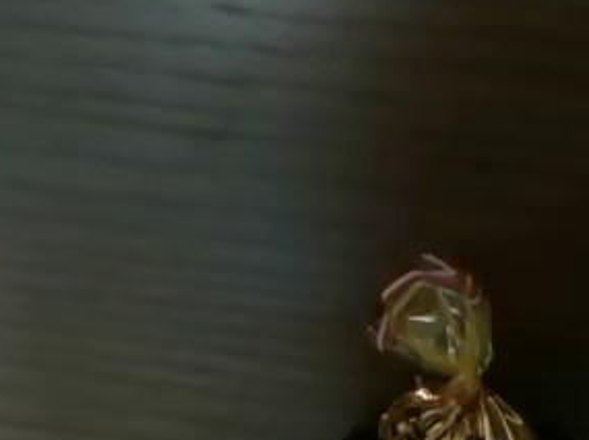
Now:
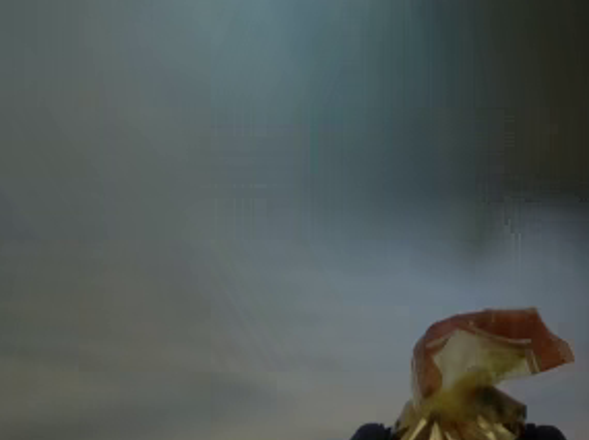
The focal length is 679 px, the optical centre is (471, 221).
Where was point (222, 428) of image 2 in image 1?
out of view
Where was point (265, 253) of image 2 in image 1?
out of view
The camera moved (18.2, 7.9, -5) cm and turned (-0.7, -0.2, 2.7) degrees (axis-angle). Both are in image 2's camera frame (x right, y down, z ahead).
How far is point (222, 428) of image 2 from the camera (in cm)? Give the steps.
Match in image 1: out of view, so can't triangulate
Depth ≈ 18.9 cm
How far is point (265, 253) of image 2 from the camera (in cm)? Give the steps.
Match in image 1: out of view, so can't triangulate
Depth ≈ 16.8 cm
